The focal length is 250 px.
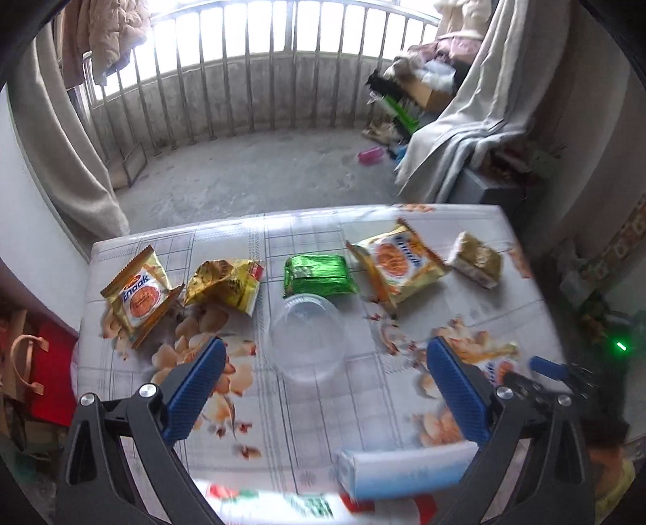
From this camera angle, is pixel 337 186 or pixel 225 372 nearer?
pixel 225 372

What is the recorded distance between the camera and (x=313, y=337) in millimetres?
236

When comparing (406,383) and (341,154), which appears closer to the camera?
(406,383)

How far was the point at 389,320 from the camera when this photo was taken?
9.90 inches

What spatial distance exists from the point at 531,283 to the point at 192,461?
0.493 meters

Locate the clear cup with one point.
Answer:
[309,337]

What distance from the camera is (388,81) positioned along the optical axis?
0.980 metres

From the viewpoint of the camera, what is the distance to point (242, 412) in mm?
189

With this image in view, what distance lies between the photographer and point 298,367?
0.716 feet

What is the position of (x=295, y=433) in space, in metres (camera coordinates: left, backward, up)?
(0.024, -0.182, -0.139)

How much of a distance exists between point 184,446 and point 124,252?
282mm

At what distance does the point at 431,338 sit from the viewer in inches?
9.47

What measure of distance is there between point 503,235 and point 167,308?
20.02 inches

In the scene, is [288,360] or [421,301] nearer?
[288,360]

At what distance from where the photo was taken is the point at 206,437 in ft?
0.555

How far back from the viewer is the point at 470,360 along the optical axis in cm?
22.5

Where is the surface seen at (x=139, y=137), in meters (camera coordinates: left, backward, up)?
(1.348, -1.248, 0.987)

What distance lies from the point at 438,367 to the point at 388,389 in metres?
0.136
